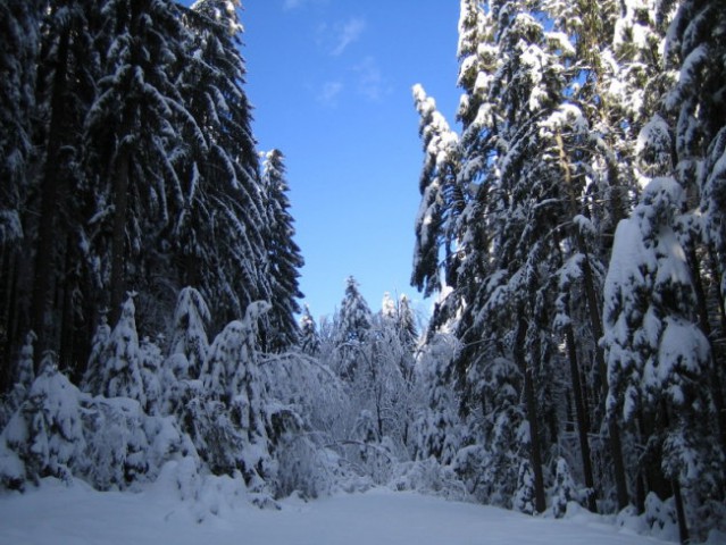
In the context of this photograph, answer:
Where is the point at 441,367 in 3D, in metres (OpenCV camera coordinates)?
(2.92, 3.53, 21.02)

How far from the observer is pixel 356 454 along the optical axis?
20.1 meters

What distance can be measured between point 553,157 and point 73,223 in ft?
44.4

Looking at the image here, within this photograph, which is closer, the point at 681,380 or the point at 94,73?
the point at 681,380

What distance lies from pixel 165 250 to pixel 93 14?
7.18 meters

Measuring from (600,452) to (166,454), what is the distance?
476 inches

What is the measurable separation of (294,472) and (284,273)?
17.9 meters

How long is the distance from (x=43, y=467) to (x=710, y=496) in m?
9.58

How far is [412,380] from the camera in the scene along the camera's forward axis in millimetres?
25172

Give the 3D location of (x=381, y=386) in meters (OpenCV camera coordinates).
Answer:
(0.80, 5.00, 24.70)

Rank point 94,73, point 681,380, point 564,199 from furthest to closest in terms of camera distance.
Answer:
point 94,73, point 564,199, point 681,380

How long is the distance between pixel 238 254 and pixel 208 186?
2312 mm

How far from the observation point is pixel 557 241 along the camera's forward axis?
46.8 ft

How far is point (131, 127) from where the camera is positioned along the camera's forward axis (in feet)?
43.9

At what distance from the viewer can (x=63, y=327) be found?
59.5ft

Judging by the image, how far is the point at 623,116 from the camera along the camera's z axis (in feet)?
45.5

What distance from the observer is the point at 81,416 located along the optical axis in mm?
8734

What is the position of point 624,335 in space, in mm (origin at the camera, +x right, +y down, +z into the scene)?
(4068, 982, 8781)

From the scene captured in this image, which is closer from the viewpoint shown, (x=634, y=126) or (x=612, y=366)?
(x=612, y=366)

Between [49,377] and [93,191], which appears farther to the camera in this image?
[93,191]

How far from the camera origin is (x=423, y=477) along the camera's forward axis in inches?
710

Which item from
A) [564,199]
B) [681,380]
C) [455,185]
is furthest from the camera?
[455,185]

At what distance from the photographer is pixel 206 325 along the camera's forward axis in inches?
667
